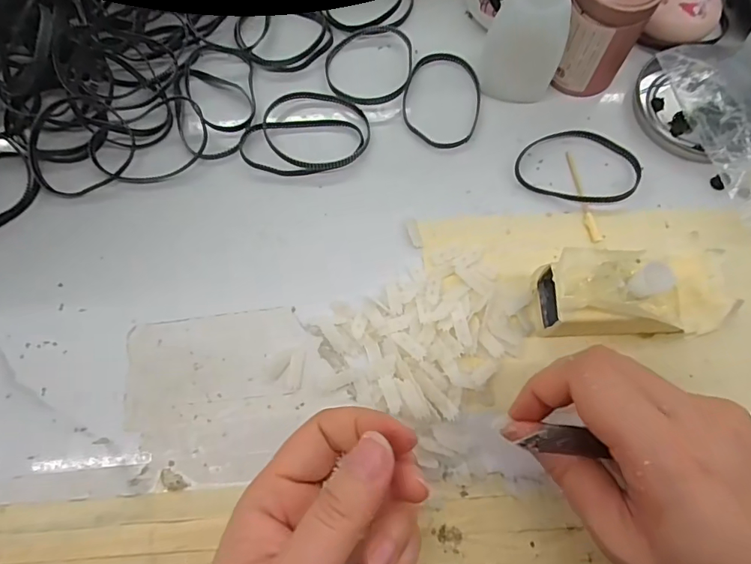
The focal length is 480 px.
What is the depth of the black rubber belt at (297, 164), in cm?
28.6
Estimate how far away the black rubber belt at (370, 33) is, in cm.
30.4
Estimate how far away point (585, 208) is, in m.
0.272
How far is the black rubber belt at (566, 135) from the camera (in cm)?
28.0
